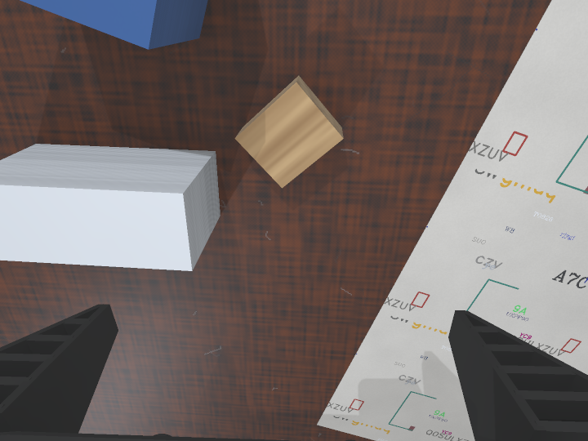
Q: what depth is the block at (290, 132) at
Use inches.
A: 6.2 in.
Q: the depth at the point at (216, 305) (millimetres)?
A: 224 mm from the camera.
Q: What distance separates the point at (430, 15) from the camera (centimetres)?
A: The point at (430, 15) sits about 15.1 cm away.
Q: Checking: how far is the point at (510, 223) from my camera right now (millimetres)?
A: The point at (510, 223) sits about 188 mm away.
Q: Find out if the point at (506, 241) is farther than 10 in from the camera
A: no
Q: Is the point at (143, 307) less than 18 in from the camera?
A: yes
